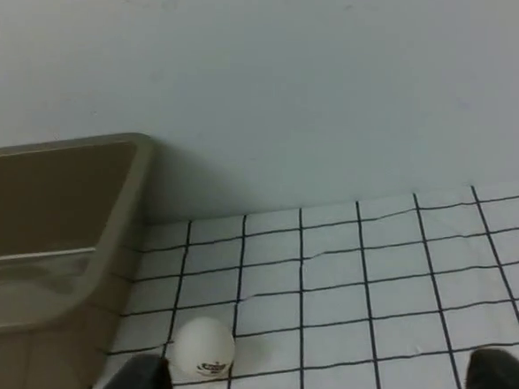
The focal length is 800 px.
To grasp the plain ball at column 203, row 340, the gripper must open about 3.9 cm.
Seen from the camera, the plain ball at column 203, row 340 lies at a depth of 51.9 cm.
